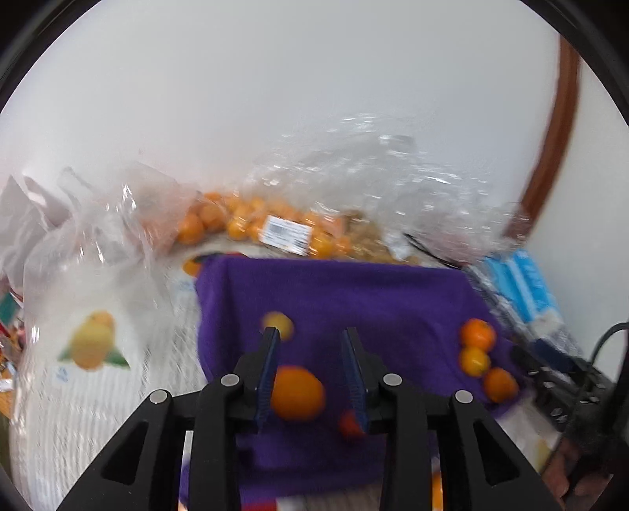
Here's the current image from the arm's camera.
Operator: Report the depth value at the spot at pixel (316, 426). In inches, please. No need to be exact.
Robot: 6 inches
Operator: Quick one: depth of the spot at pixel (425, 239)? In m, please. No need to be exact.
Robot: 0.35 metres
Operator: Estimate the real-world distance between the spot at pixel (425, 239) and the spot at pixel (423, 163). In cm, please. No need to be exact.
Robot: 14 centimetres
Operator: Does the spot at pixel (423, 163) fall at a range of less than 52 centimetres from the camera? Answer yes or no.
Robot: Yes
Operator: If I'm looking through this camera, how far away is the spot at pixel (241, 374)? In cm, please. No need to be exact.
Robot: 8 centimetres
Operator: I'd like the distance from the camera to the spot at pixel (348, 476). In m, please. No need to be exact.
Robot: 0.11 metres
